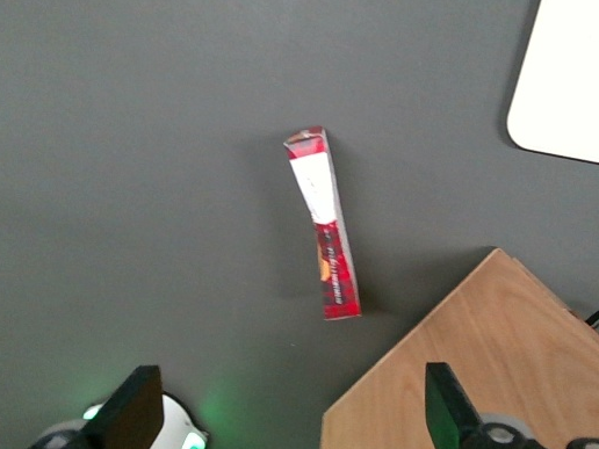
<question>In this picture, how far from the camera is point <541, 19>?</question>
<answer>The z-distance from the camera to point <541, 19> is 19.4 inches.</answer>
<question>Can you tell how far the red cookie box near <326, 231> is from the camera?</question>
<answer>The picture puts the red cookie box near <326, 231> at a depth of 18.8 inches.</answer>
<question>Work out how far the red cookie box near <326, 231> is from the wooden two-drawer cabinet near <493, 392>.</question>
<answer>Between the red cookie box near <326, 231> and the wooden two-drawer cabinet near <493, 392>, the distance is 8.8 inches.</answer>
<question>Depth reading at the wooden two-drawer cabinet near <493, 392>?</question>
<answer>In this image, the depth of the wooden two-drawer cabinet near <493, 392> is roughly 15.9 inches.</answer>
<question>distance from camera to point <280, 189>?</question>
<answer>In this image, the depth of point <280, 189> is roughly 23.0 inches.</answer>
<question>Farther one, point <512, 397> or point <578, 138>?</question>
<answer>Between point <512, 397> and point <578, 138>, the more distant from the lens is point <578, 138>.</answer>
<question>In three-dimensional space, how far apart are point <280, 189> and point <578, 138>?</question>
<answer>distance from point <280, 189> to point <578, 138> is roughly 14.6 inches</answer>
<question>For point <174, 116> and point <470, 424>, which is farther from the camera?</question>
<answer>Of point <174, 116> and point <470, 424>, the one with the larger depth is point <174, 116>.</answer>
